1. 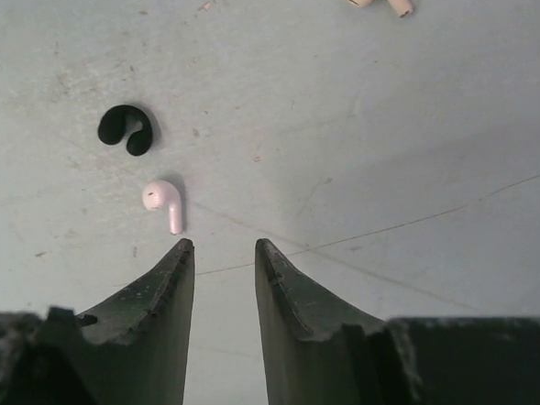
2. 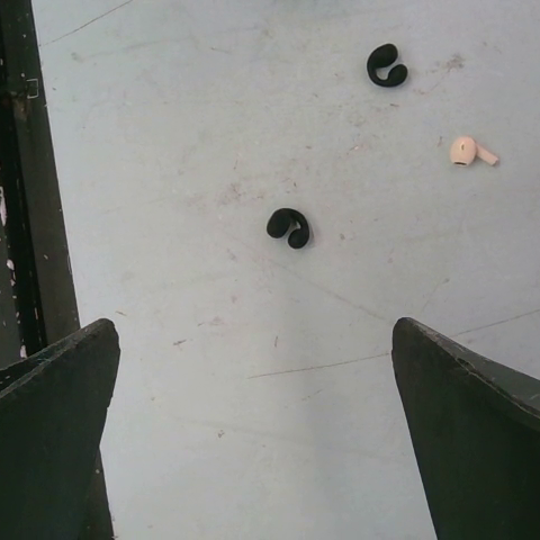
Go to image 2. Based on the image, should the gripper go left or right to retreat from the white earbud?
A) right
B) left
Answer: B
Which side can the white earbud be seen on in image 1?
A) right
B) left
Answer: B
